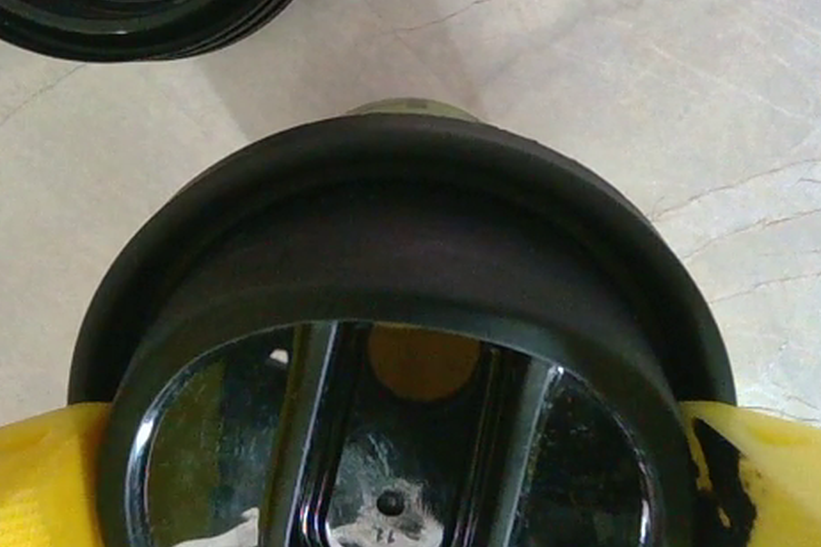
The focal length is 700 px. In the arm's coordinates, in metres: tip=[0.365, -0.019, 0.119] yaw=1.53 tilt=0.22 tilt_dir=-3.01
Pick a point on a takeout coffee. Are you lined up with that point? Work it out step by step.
Takeout coffee: at (393, 334)
Spot straight below the gripper: (395, 439)
Offset right in the picture: about 0.000 m
Offset up in the picture: about 0.021 m
Picture right, in the arm's axes = (cos(yaw), sin(yaw)) = (cos(1.53), sin(1.53)) = (0.041, 0.999)
Picture up, in the arm's axes = (-sin(yaw), cos(yaw)) = (-0.999, 0.041)
Move = offset right * picture right + offset up * picture up = 0.000 * (0.041, 0.999) + 0.021 * (-0.999, 0.041) = (-0.021, 0.001) m
Target = tip + move = (0.365, -0.019) + (-0.021, 0.001) = (0.344, -0.018) m
Length of the move = sqrt((-0.021)^2 + 0.001^2) = 0.021 m
Lined up (within 0.02 m)? 0.021 >= 0.02, so no
